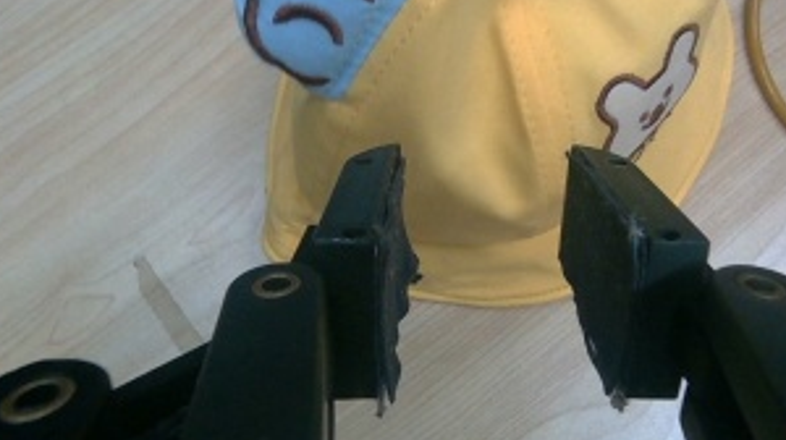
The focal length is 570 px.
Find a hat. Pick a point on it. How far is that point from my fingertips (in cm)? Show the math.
Where the fingertips would meet: pixel (480, 213), depth ≈ 11.4 cm
Hat: pixel (491, 27), depth ≈ 15.3 cm
Forward = object depth − fingertip depth = 15.3 − 11.4 = 3.9 cm
Right of the fingertips ≈ 0.6 cm
Down from the fingertips ≈ -4.7 cm
Distance = √(forward² + right² + down²) = √(3.9² + 0.6² + (-4.7)²) = 6.1 cm
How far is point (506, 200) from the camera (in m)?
0.17
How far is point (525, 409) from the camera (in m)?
0.22
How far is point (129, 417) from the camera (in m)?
0.06
